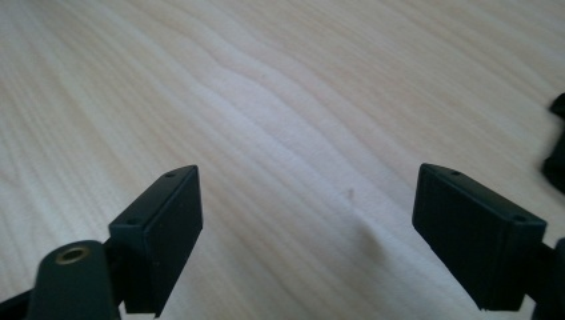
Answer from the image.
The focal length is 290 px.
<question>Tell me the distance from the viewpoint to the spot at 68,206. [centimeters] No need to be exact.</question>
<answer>12 cm</answer>
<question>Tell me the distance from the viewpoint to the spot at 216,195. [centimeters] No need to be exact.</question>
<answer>13 cm</answer>
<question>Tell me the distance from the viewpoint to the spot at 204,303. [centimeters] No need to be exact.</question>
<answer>11 cm</answer>
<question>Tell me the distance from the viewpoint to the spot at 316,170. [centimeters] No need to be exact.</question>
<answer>13 cm</answer>
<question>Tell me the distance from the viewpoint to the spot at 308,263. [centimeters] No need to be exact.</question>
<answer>11 cm</answer>
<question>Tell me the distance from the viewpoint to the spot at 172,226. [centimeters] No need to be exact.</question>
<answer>7 cm</answer>
